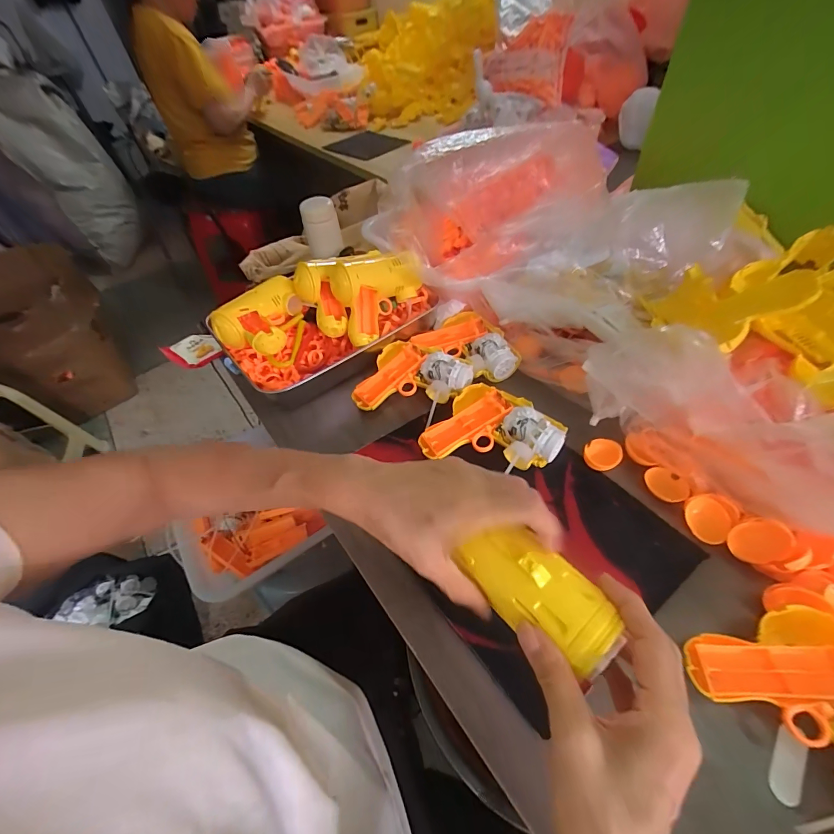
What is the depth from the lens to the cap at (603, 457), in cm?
43.3
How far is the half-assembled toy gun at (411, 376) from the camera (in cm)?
51.2
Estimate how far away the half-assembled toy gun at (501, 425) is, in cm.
44.5
